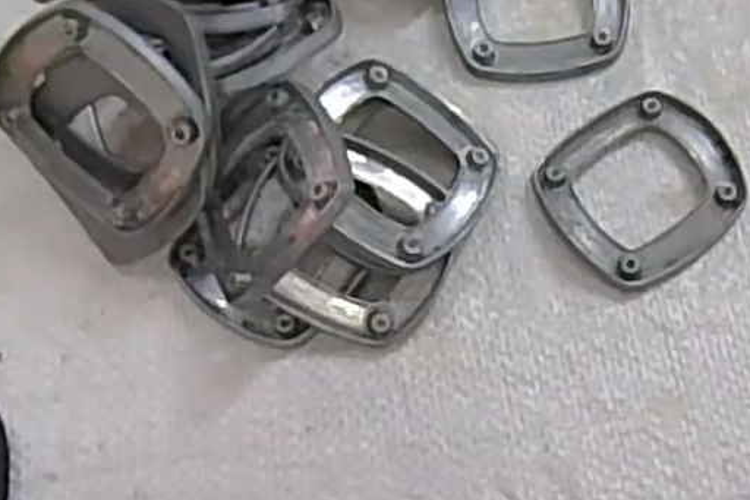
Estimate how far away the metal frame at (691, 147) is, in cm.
33.1
